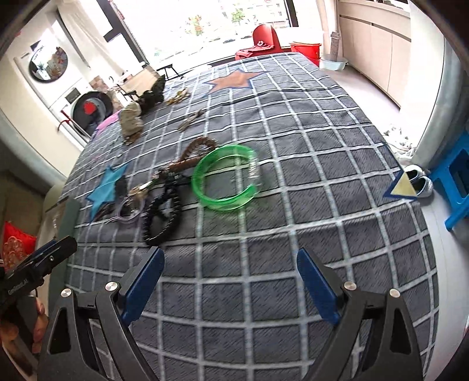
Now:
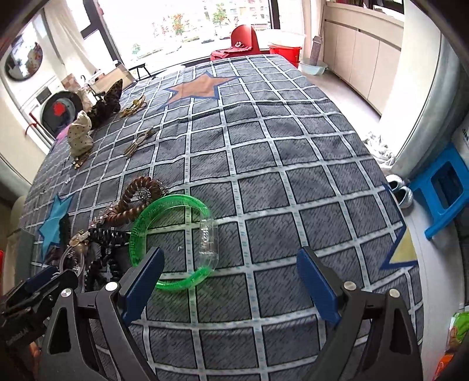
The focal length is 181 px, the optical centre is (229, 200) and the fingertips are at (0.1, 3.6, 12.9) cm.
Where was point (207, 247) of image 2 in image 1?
[255, 173]
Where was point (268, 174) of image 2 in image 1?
[294, 134]
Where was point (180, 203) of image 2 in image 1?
[231, 153]
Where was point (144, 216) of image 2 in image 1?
[203, 163]
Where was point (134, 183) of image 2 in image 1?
[194, 142]
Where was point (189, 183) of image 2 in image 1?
[237, 141]
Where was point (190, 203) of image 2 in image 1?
[240, 151]
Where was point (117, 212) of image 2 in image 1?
[180, 161]
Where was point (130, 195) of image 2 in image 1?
[190, 152]
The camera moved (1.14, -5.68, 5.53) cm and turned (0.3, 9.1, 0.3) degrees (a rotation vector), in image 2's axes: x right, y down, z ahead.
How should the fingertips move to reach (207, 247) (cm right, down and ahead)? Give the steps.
Match in image 1: (255, 173)
Lens distortion: small
With the camera's turn undone = (255, 173) rotated by (-0.3, -9.1, -0.3) degrees = (226, 174)
Parallax in y = 174 - 247 = -73 px
Pixels from centre = 174 - 200 = -26 px
Depth = (focal length · move down - pixels from centre · move ahead) / parallax = (181 · (-5.68) - (-26) · 5.53) / (-73) = (-1028.08 - (-143.78)) / (-73) = -884.3 / (-73) = 12.1 cm
Right of the camera = (x - centre x) · depth / focal length = (207 - 229) · 12.1 / 181 = -1.5 cm
Down from the camera = (y - centre y) · depth / focal length = (247 - 200) · 12.1 / 181 = 3.1 cm
Offset = (right, down, depth) - fingertips = (-1.5, 3.1, 12.1) - (0.1, 3.6, 12.9) = (-1.6, -0.5, -0.8) cm
Between the fingers? yes
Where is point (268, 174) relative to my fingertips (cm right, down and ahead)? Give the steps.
Match in image 1: (294, 134)
Lens distortion: too large to triangulate
Estimated depth ≈ 15.4 cm
Right of the camera = (x - centre x) · depth / focal length = (268 - 229) · 15.4 / 181 = 3.3 cm
Down from the camera = (y - centre y) · depth / focal length = (174 - 200) · 15.4 / 181 = -2.2 cm
Offset = (right, down, depth) - fingertips = (3.3, -2.2, 15.4) - (0.1, 3.6, 12.9) = (3.2, -5.8, 2.5) cm
Between the fingers? no
